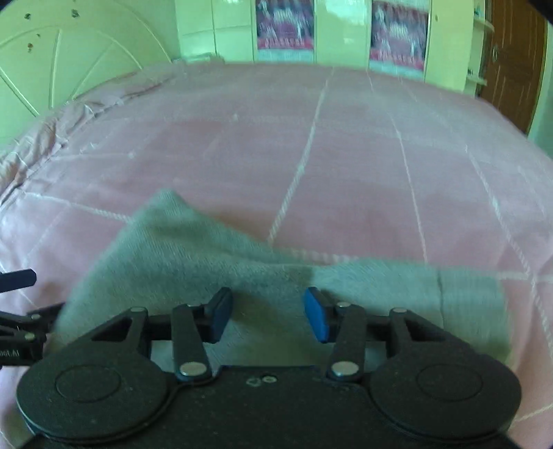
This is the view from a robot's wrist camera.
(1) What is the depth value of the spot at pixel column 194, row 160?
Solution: ~0.363m
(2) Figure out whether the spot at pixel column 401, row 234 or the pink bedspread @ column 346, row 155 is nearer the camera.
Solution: the spot at pixel column 401, row 234
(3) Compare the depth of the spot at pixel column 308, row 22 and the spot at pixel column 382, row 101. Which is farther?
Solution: the spot at pixel column 308, row 22
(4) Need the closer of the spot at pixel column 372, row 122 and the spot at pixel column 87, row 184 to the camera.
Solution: the spot at pixel column 87, row 184
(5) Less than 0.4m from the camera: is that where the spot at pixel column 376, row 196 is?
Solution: yes
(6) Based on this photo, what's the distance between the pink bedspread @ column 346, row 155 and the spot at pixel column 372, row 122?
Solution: ~0.162m
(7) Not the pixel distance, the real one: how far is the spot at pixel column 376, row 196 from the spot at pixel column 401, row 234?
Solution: ~0.067m
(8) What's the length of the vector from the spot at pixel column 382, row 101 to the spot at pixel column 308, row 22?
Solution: ~1.240m
